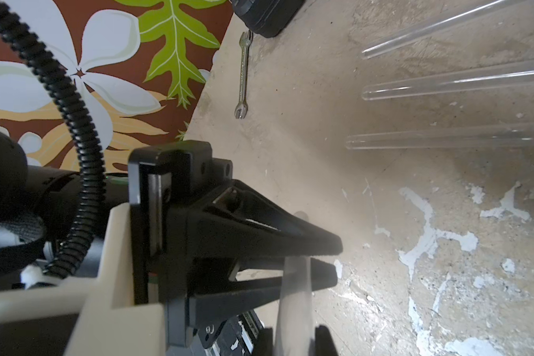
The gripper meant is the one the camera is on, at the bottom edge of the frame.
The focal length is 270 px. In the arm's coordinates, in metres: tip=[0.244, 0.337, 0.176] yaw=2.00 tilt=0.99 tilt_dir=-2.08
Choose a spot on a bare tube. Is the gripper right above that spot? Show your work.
Bare tube: at (528, 71)
Spot straight below the gripper: (290, 344)
Offset right in the image ≈ 0.088 m
Offset up in the image ≈ 0.152 m
Image right, in the arm's axes = (cos(yaw), sin(yaw)) = (cos(2.00), sin(2.00)) = (-0.416, 0.909)
Image up, in the arm's axes = (-sin(yaw), cos(yaw)) = (-0.909, -0.416)
Move = offset right · image right + offset up · image up = 0.088 · (-0.416, 0.909) + 0.152 · (-0.909, -0.416) = (-0.175, 0.017) m
Target = tip + move = (0.244, 0.337) + (-0.175, 0.017) = (0.069, 0.354) m
Distance to move = √((-0.175)² + 0.017²) = 0.176 m
Lined up (within 0.02 m)? 0.176 ≥ 0.02, so no
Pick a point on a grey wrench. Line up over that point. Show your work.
Grey wrench: at (241, 112)
Spot straight below the gripper: (290, 344)
Offset right in the image ≈ -0.245 m
Offset up in the image ≈ 0.256 m
Image right, in the arm's axes = (cos(yaw), sin(yaw)) = (cos(2.00), sin(2.00)) = (-0.416, 0.909)
Image up, in the arm's axes = (-sin(yaw), cos(yaw)) = (-0.909, -0.416)
Move = offset right · image right + offset up · image up = -0.245 · (-0.416, 0.909) + 0.256 · (-0.909, -0.416) = (-0.131, -0.329) m
Target = tip + move = (0.244, 0.337) + (-0.131, -0.329) = (0.113, 0.008) m
Distance to move = √((-0.131)² + (-0.329)²) = 0.354 m
Already lined up (within 0.02 m)? 0.354 ≥ 0.02, so no
